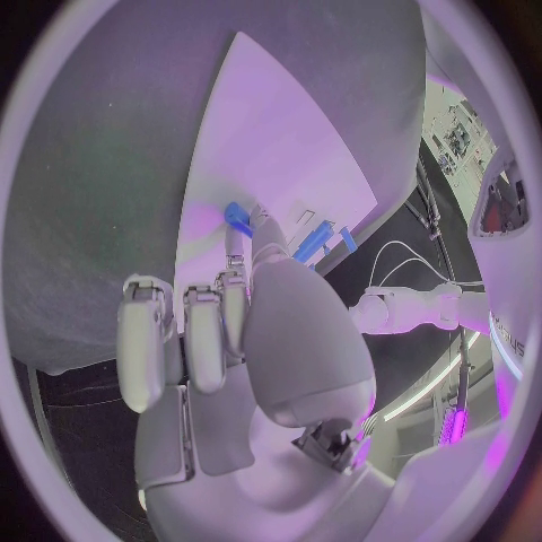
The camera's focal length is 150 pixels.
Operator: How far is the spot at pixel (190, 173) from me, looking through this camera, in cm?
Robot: about 7.7 centimetres
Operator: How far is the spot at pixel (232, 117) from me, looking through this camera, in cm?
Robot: about 6.4 centimetres
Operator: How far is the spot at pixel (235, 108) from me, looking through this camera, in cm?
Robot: about 6.1 centimetres
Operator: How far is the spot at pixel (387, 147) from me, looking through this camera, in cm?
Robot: about 14.3 centimetres
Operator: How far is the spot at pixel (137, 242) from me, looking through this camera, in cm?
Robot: about 9.1 centimetres
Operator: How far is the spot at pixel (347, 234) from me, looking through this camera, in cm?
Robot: about 26.3 centimetres
